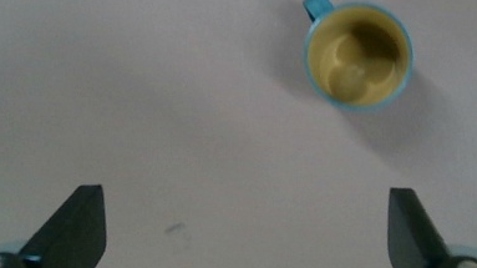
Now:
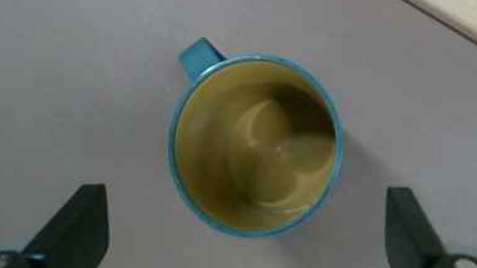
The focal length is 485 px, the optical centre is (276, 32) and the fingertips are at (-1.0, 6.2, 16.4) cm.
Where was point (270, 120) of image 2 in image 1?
[348, 48]
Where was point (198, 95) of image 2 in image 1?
[318, 29]
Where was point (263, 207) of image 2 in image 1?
[344, 104]
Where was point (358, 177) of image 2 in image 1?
[409, 88]
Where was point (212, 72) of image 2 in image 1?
[328, 14]
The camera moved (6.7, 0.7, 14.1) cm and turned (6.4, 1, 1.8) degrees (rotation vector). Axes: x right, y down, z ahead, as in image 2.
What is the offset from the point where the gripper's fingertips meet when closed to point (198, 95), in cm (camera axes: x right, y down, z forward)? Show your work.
Same point in image 1: (318, 29)
Lens distortion: small
Without the rotation = (318, 29) rotated by (-6.4, -1, -1.8) degrees = (310, 82)
Parallax in x = 310 - 198 = 112 px
Pixels from centre = 310 - 276 = 34 px
Depth = (focal length * move right - pixels from centre * move ahead) / parallax = (485 * 6.7 - 34 * 14.1) / 112 = (3249.5 - 479.4) / 112 = 2770.1 / 112 = 24.7 cm
Right of the camera = (x - centre x) * depth / focal length = (198 - 276) * 24.7 / 485 = -4.0 cm
Down from the camera = (y - centre y) * depth / focal length = (95 - 32) * 24.7 / 485 = 3.2 cm
From the fingertips = (right, down, depth) - fingertips = (-4.0, 3.2, 24.7) - (-1.0, 6.2, 16.4) = (-3.0, -3.0, 8.3) cm
Is that point where the fingertips would close? no
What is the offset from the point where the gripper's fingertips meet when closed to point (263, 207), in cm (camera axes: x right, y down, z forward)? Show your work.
Same point in image 1: (344, 104)
Lens distortion: small
Without the rotation = (344, 104) rotated by (-6.4, -1, -1.8) degrees = (340, 158)
Parallax in x = 340 - 263 = 77 px
Pixels from centre = 340 - 276 = 64 px
Depth = (focal length * move right - pixels from centre * move ahead) / parallax = (485 * 6.7 - 64 * 14.1) / 77 = (3249.5 - 902.4) / 77 = 2347.1 / 77 = 30.5 cm
Right of the camera = (x - centre x) * depth / focal length = (263 - 276) * 30.5 / 485 = -0.8 cm
Down from the camera = (y - centre y) * depth / focal length = (207 - 32) * 30.5 / 485 = 11.0 cm
From the fingertips = (right, down, depth) - fingertips = (-0.8, 11.0, 30.5) - (-1.0, 6.2, 16.4) = (0.2, 4.8, 14.1) cm
Is that point where the fingertips would close? no
